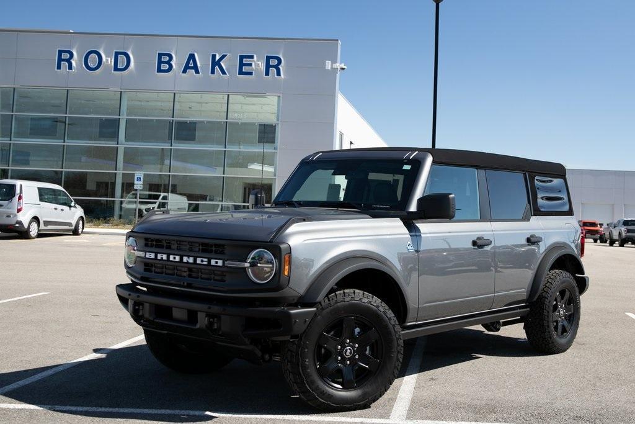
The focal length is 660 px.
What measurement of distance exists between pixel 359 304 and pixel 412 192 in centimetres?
123

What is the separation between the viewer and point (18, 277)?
459 inches

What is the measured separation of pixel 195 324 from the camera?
14.1 ft

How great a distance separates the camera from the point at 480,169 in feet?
19.7

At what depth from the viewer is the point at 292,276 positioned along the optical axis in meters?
4.22

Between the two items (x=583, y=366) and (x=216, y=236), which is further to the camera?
(x=583, y=366)

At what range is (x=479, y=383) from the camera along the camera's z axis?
210 inches

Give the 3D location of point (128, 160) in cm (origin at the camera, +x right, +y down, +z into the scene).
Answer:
(-908, -247, 3186)

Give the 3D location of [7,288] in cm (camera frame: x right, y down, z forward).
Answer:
(-478, 118, 1023)

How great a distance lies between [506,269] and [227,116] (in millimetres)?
26609

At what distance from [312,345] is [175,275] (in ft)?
3.57

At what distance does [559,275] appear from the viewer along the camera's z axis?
648 centimetres

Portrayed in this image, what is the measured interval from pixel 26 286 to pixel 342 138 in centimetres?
2455

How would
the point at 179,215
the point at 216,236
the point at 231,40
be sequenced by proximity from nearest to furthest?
the point at 216,236 < the point at 179,215 < the point at 231,40

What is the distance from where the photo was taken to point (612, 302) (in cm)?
1106

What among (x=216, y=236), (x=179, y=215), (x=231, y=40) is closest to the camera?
(x=216, y=236)

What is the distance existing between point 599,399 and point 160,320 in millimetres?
3255

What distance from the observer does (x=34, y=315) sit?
26.2ft

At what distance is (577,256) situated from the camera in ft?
22.5

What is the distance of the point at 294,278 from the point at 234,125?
2784 centimetres

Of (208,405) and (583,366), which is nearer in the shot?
(208,405)

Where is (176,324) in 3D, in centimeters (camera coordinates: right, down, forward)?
(-93, 75, 440)
